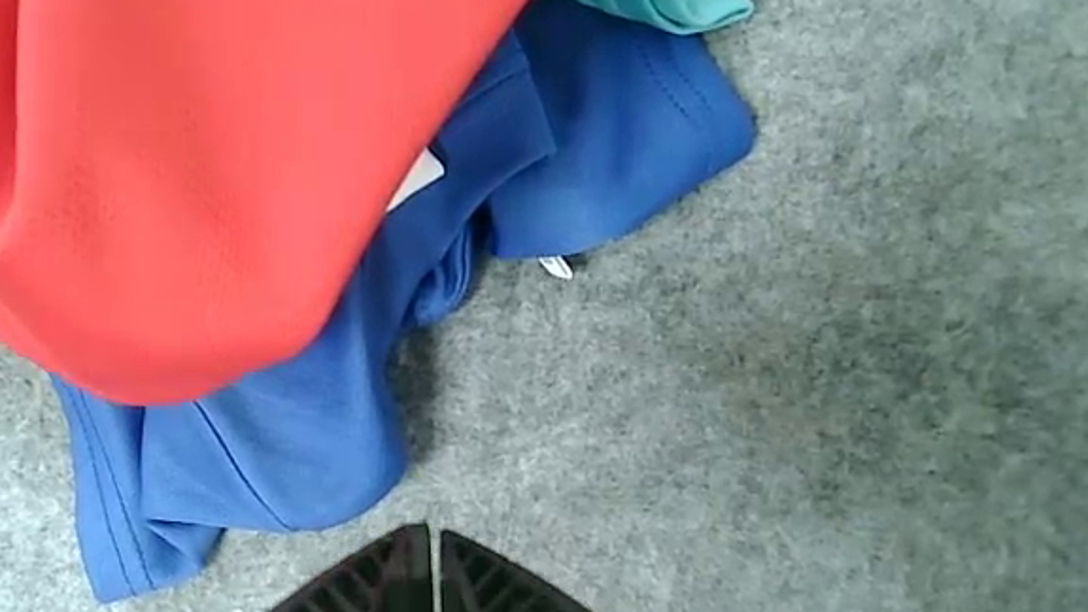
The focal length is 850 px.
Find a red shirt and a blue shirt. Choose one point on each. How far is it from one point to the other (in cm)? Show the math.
Red shirt: at (165, 140), depth ≈ 11.8 cm
Blue shirt: at (293, 422), depth ≈ 21.5 cm
Difference in the image plane ≈ 4.1 cm
Depth difference = 21.5 − 11.8 = 9.7 cm
Distance = √(difference in the image plane² + depth difference²) = √(4.1² + 9.7²) = 10.5 cm
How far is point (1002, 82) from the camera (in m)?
0.21
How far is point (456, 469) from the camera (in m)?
0.24
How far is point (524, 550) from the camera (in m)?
0.23
